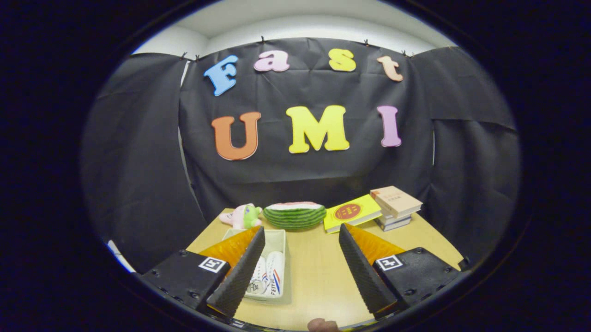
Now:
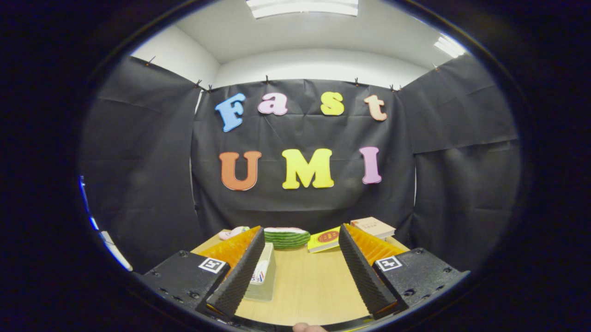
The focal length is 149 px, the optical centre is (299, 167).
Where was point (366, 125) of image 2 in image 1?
[381, 84]
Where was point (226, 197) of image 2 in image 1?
[224, 169]
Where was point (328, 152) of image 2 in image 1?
[342, 109]
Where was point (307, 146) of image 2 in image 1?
[316, 103]
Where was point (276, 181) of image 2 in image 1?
[281, 144]
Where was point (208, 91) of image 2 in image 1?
[196, 60]
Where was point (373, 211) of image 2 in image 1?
[393, 179]
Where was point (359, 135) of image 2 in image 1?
[375, 94]
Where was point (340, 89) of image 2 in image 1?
[349, 47]
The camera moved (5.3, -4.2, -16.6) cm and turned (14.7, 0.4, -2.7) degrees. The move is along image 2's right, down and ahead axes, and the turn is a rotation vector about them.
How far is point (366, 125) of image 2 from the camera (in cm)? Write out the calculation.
Match in image 1: (381, 84)
Lens distortion: too large to triangulate
Depth by eye ≈ 102.7 cm
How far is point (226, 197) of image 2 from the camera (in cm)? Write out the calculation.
Match in image 1: (224, 169)
Lens distortion: too large to triangulate
Depth by eye ≈ 101.0 cm
